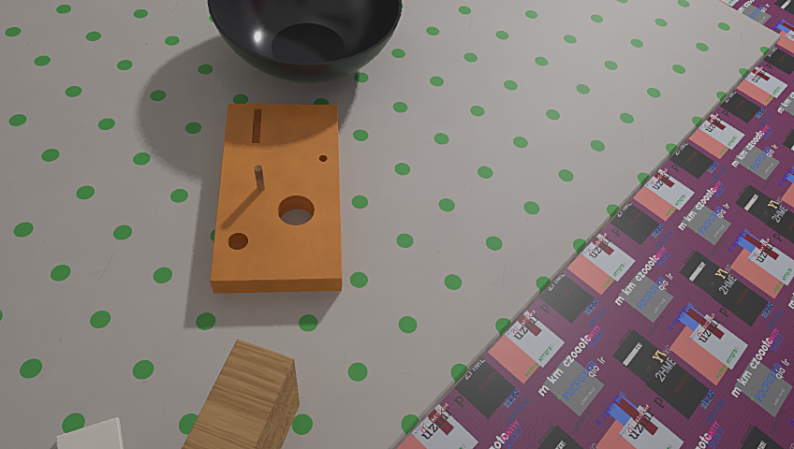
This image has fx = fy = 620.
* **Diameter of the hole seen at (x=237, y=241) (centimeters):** 1.7 cm
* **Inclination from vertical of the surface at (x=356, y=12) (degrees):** 45°
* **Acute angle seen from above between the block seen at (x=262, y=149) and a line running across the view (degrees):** 86°
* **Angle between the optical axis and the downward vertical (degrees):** 34°
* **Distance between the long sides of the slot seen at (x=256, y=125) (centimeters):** 0.7 cm
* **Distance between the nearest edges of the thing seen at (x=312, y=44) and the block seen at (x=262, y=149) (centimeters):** 2.3 cm
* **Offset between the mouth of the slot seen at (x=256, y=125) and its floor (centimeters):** 0.9 cm
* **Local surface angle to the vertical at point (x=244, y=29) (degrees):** 45°
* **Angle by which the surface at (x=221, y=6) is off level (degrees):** 66°
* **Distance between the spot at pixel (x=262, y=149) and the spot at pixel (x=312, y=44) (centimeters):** 16.8 cm
